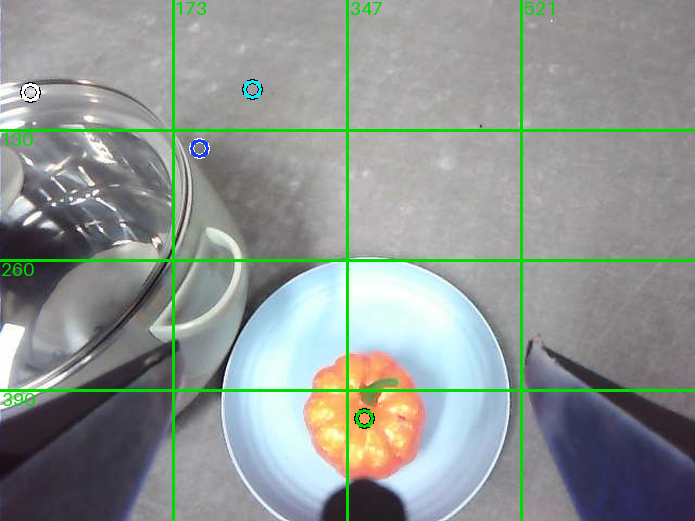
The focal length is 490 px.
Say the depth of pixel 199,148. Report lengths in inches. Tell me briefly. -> 19.6 inches from the camera.
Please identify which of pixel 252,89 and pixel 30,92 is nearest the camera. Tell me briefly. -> Going with pixel 30,92.
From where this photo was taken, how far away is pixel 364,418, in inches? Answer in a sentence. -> It's 11.8 inches away.
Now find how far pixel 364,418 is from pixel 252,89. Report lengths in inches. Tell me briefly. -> approx 15.1 inches
